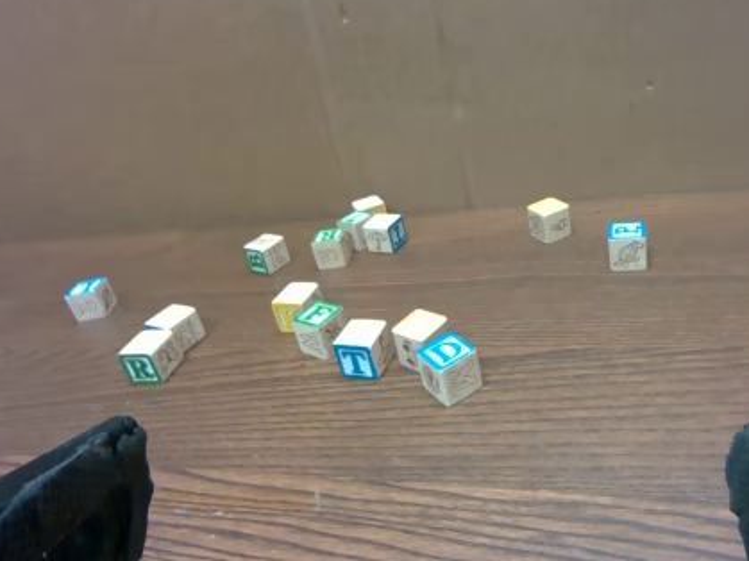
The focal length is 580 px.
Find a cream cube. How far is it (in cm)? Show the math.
Pixel: (424, 322)
Opposite edges: (398, 360), (428, 311)
Apparent span = sqrt((428 - 398)^2 + (360 - 311)^2) = 57 px
Actual span: about 4.0 cm
Distance from the camera = focal length * actual span / apparent span = 580 * 4.0 / 57 = 40.7 cm
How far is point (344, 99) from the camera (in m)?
0.640
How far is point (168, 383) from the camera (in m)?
0.450
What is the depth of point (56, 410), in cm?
44.4
